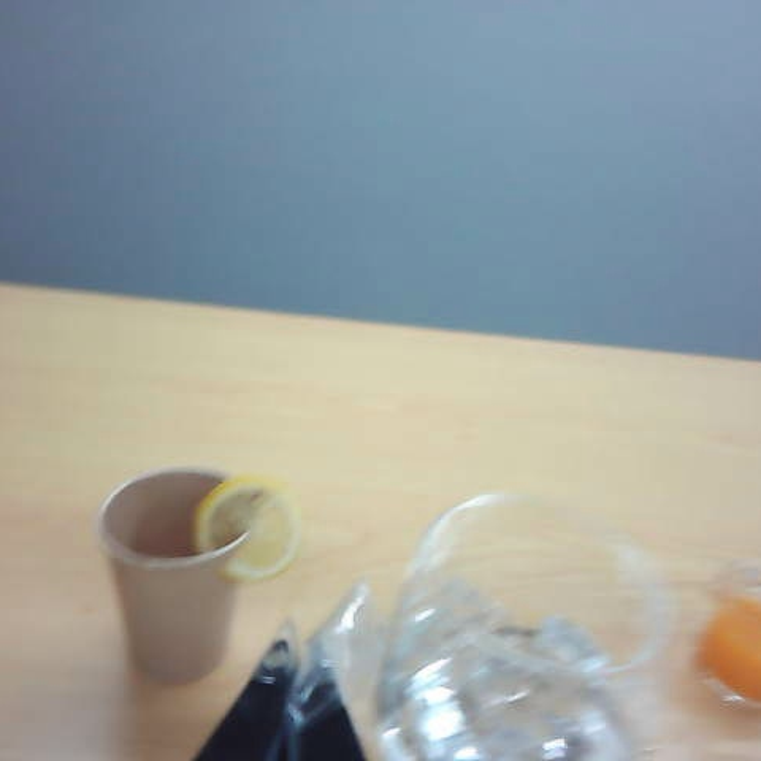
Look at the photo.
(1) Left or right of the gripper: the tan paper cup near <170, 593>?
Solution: I'd say left.
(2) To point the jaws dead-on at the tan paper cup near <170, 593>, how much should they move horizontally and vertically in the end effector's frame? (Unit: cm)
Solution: It's 8.2 centimetres left and 16.6 centimetres down in the gripper's frame.
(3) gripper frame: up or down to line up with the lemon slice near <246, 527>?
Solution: To aim directly at the lemon slice near <246, 527>, the end effector must shift, in its own frame, down.
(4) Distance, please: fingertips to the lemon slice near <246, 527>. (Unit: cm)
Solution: 25.6 centimetres.
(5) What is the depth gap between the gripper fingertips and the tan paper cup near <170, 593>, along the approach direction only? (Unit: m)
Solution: 0.178 metres in the pointing direction.
